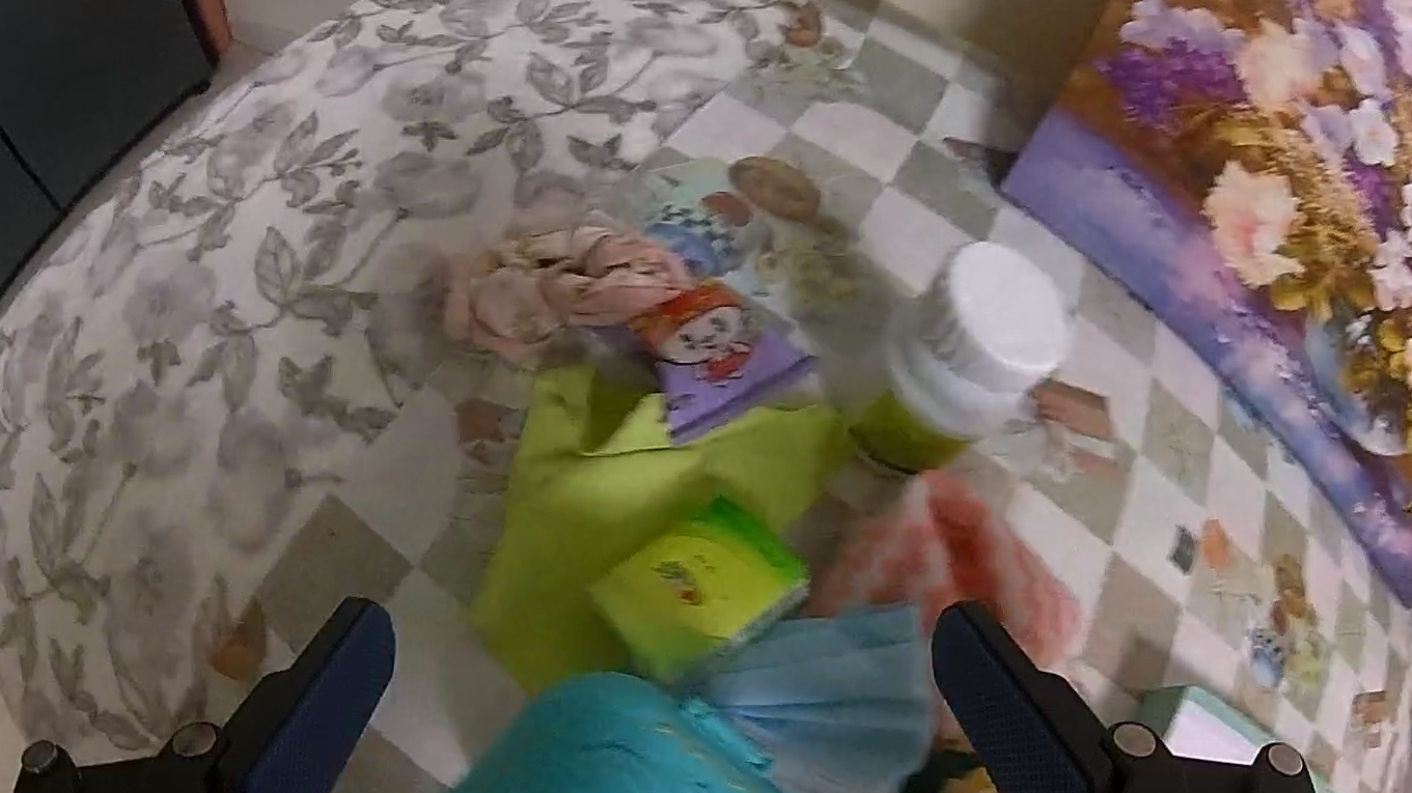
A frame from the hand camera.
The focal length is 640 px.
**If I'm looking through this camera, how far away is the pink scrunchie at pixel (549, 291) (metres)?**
0.25 metres.

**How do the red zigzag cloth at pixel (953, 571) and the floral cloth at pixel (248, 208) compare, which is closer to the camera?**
The red zigzag cloth.

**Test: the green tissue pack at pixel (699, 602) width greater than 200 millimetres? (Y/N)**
N.

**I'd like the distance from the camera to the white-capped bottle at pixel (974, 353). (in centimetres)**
18 centimetres.

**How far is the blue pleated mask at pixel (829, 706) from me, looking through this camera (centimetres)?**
19 centimetres.

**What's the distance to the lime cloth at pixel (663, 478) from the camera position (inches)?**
10 inches.

